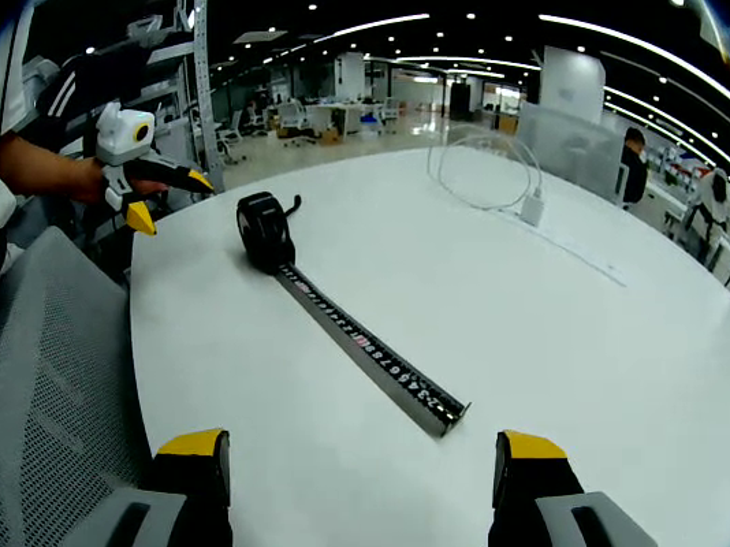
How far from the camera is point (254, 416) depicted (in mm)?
183

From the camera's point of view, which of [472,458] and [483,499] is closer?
[483,499]

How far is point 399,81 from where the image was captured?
193.99 inches

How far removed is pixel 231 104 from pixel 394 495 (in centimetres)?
594.0

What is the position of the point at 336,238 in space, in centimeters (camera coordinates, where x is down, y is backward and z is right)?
(-4.7, -38.3, -3.7)

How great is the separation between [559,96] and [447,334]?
5477 millimetres

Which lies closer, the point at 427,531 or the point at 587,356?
the point at 427,531

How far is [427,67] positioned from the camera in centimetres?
492.7

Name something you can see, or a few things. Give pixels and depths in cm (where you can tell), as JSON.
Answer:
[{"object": "grey mesh chair", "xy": [32, 394]}, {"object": "blade", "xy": [367, 348], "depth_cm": 22.7}, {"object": "case", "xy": [265, 229], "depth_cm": 30.7}]

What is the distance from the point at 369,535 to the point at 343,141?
14.719 ft

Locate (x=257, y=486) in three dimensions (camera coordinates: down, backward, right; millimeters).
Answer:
(136, -140, -70)

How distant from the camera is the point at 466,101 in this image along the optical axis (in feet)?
16.017

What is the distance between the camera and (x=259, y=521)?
0.120 m

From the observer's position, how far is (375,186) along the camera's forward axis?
1.785 feet

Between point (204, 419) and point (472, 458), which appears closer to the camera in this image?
point (472, 458)

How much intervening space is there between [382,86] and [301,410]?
6.156m

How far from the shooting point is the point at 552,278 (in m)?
0.313

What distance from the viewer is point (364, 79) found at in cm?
487.7
